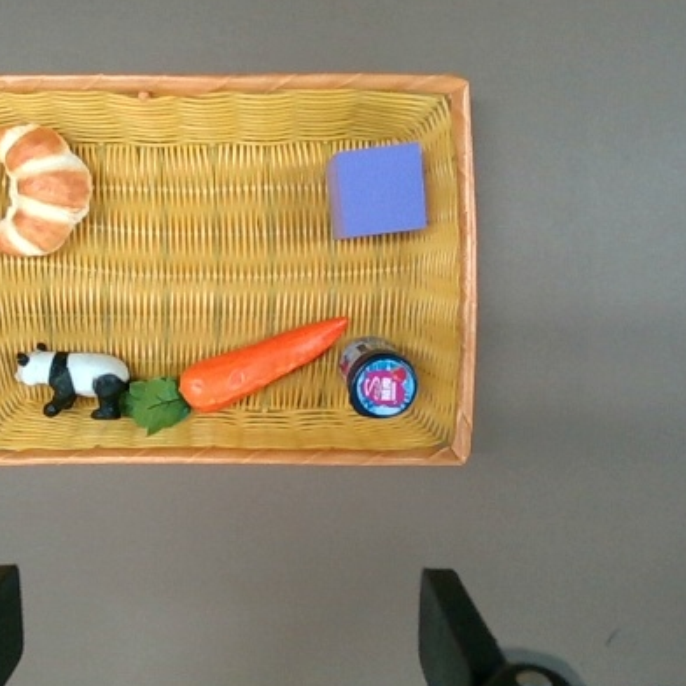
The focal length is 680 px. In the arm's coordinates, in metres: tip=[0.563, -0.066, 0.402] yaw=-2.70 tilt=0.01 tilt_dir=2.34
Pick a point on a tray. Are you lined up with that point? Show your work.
Tray: pixel (205, 252)
Going straight down, the gripper lands at: (248, 385)
Error right in the picture ≈ -0.034 m
Error up in the picture ≈ 0.104 m
Picture right, in the arm's axes = (cos(yaw), sin(yaw)) = (cos(-2.70), sin(-2.70)) = (-0.904, -0.427)
Picture up, in the arm's axes = (-sin(yaw), cos(yaw)) = (0.427, -0.904)
Move = error right × picture right + error up × picture up = -0.034 × (-0.904, -0.427) + 0.104 × (0.427, -0.904) = (0.075, -0.079) m
Target = tip + move = (0.563, -0.066) + (0.075, -0.079) = (0.638, -0.145) m
Distance to move = √(0.075² + (-0.079)²) = 0.109 m
Lined up (within 0.02 m)? 0.109 ≥ 0.02, so no
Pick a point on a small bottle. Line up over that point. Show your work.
Small bottle: pixel (380, 378)
Going straight down, the gripper lands at: (248, 385)
Error right in the picture ≈ 0.094 m
Error up in the picture ≈ 0.011 m
Picture right, in the arm's axes = (cos(yaw), sin(yaw)) = (cos(-2.70), sin(-2.70)) = (-0.904, -0.427)
Picture up, in the arm's axes = (-sin(yaw), cos(yaw)) = (0.427, -0.904)
Move = error right × picture right + error up × picture up = 0.094 × (-0.904, -0.427) + 0.011 × (0.427, -0.904) = (-0.080, -0.050) m
Target = tip + move = (0.563, -0.066) + (-0.080, -0.050) = (0.483, -0.116) m
Distance to move = √((-0.080)² + (-0.050)²) = 0.094 m
Lined up to begin with (within 0.02 m)? 0.094 ≥ 0.02, so no
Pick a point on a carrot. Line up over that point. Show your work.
Carrot: pixel (212, 384)
Going straight down, the gripper lands at: (248, 385)
Error right in the picture ≈ -0.028 m
Error up in the picture ≈ 0.002 m
Picture right, in the arm's axes = (cos(yaw), sin(yaw)) = (cos(-2.70), sin(-2.70)) = (-0.904, -0.427)
Picture up, in the arm's axes = (-sin(yaw), cos(yaw)) = (0.427, -0.904)
Move = error right × picture right + error up × picture up = -0.028 × (-0.904, -0.427) + 0.002 × (0.427, -0.904) = (0.026, 0.010) m
Target = tip + move = (0.563, -0.066) + (0.026, 0.010) = (0.589, -0.056) m
Distance to move = √(0.026² + 0.010²) = 0.028 m
Lined up to begin with (within 0.02 m)? 0.028 ≥ 0.02, so no
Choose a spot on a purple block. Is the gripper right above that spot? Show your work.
Purple block: pixel (375, 182)
Going straight down, the gripper lands at: (248, 385)
Error right in the picture ≈ 0.093 m
Error up in the picture ≈ 0.148 m
Picture right, in the arm's axes = (cos(yaw), sin(yaw)) = (cos(-2.70), sin(-2.70)) = (-0.904, -0.427)
Picture up, in the arm's axes = (-sin(yaw), cos(yaw)) = (0.427, -0.904)
Move = error right × picture right + error up × picture up = 0.093 × (-0.904, -0.427) + 0.148 × (0.427, -0.904) = (-0.021, -0.174) m
Target = tip + move = (0.563, -0.066) + (-0.021, -0.174) = (0.542, -0.240) m
Distance to move = √((-0.021)² + (-0.174)²) = 0.175 m
Lined up (within 0.02 m)? 0.175 ≥ 0.02, so no
